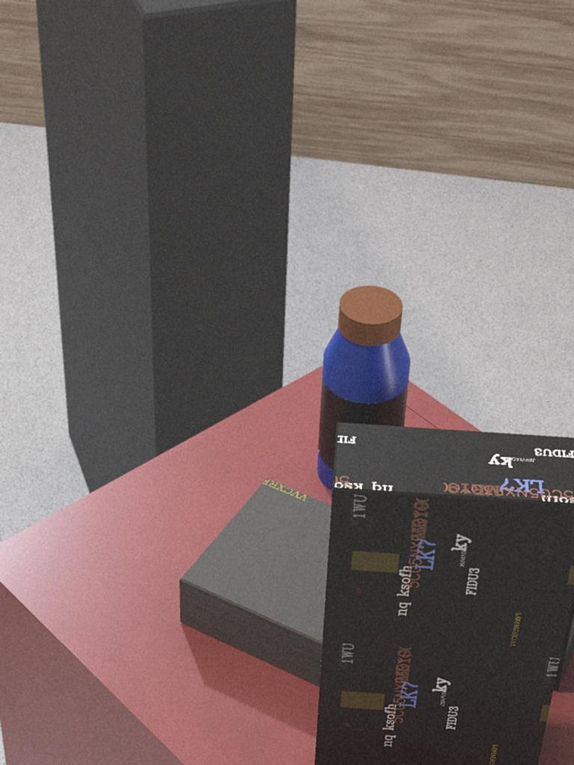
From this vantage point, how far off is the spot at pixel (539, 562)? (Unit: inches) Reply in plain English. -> Relative to the camera, the spot at pixel (539, 562) sits at a depth of 23.8 inches.
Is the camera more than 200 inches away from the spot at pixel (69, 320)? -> No
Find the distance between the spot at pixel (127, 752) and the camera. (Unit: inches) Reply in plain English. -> The camera is separated from the spot at pixel (127, 752) by 29.3 inches.
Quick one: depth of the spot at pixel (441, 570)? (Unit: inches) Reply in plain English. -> The spot at pixel (441, 570) is at a depth of 24.0 inches.
